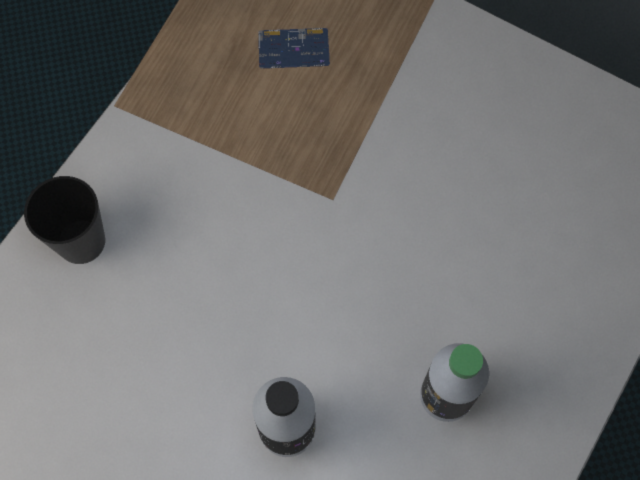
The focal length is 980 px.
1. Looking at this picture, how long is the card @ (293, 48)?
around 0.085 metres
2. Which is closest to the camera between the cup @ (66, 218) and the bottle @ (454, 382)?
The nearer one is the bottle.
